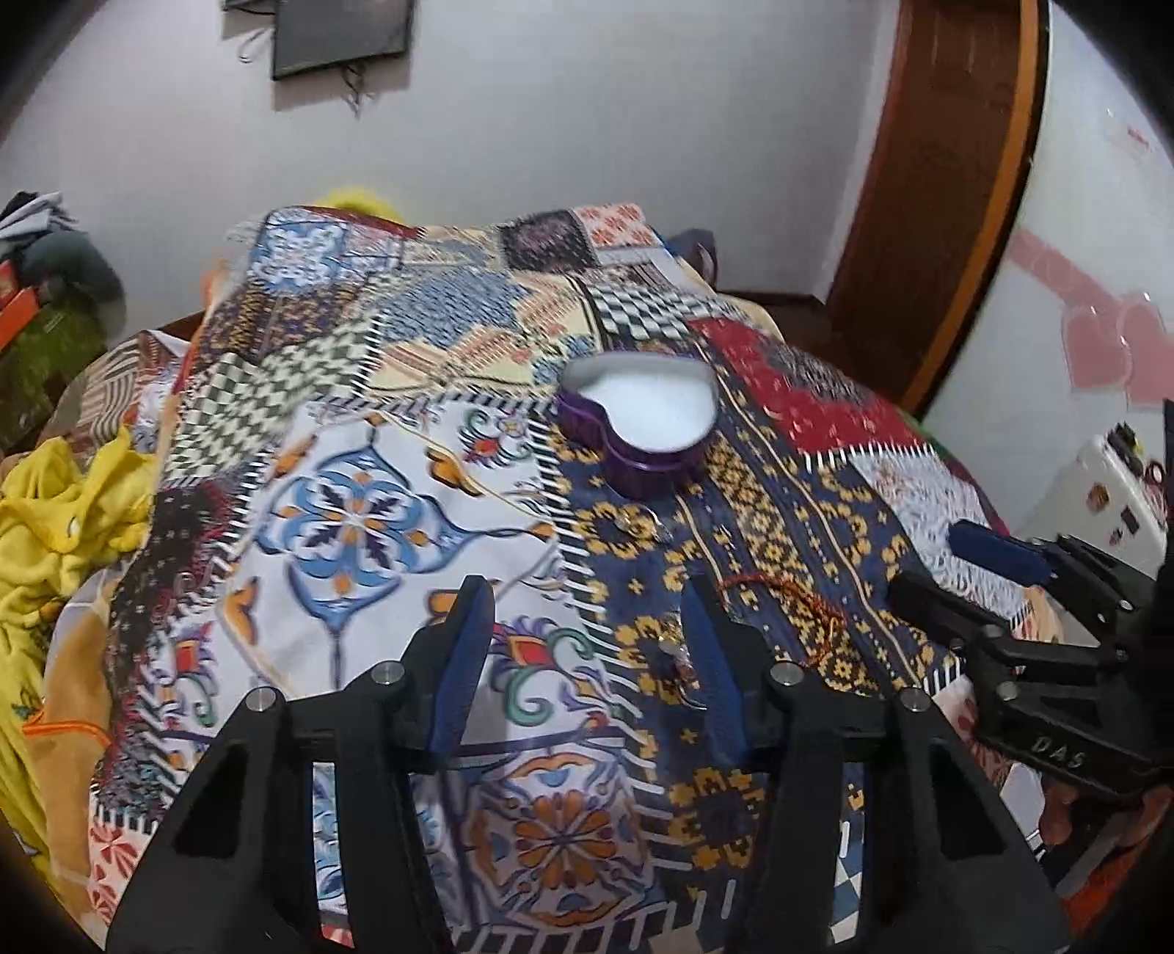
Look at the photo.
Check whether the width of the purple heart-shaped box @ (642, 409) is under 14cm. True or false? true
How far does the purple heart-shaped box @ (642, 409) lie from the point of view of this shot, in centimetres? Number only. 26.0
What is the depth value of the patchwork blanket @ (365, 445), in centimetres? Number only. 22.1
